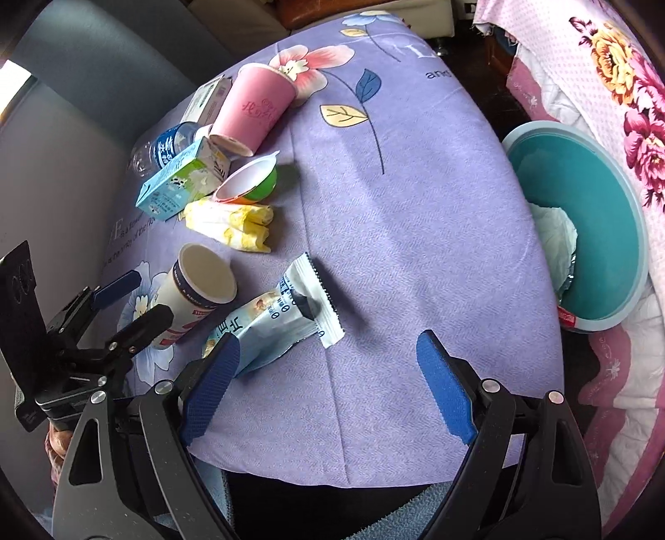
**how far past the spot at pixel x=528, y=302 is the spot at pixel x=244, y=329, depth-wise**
From the camera, the spot at pixel x=244, y=329 is more distant than the spot at pixel x=528, y=302 by 4.4 cm.

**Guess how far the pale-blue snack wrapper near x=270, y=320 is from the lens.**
The scene depth at the pale-blue snack wrapper near x=270, y=320 is 15.4 cm.

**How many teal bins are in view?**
one

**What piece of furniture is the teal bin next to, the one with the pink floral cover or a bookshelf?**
the one with the pink floral cover

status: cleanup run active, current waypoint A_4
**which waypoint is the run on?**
A_4

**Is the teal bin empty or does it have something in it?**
It has some trash in it.

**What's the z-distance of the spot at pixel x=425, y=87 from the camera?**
The camera's distance to the spot at pixel x=425, y=87 comes out to 18.4 cm.

